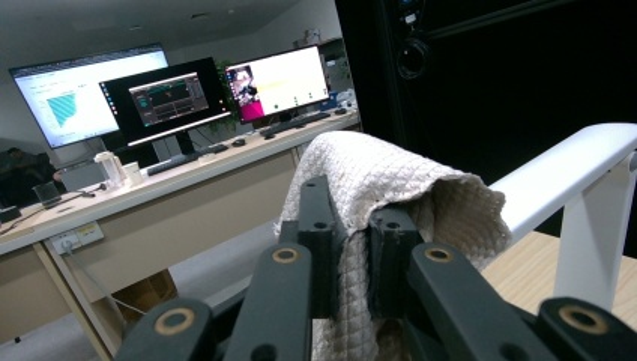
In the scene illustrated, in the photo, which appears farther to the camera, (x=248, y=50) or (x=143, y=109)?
(x=248, y=50)

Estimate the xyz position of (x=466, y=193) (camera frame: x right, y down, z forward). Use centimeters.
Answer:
(5.2, 0.4, 11.4)

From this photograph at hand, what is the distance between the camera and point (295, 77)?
2.074 m

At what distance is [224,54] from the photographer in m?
6.410

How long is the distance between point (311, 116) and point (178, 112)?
802 mm

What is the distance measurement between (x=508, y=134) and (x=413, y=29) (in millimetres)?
593

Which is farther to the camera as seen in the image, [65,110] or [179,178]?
[65,110]

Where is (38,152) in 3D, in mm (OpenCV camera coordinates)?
(-3324, -335, 3843)

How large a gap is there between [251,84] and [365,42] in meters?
0.803

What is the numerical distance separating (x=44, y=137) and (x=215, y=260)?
9.672 ft

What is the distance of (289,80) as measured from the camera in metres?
2.067

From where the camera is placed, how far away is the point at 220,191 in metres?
1.645

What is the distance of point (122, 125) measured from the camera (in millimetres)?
1715

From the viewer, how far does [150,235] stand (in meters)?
1.519

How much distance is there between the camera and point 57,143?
12.171 feet

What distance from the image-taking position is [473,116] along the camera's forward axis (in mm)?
1374

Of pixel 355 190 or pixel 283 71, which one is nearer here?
pixel 355 190

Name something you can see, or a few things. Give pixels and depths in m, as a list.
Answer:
- long desk [152, 187]: 1.469 m
- cloth [376, 172]: 0.094 m
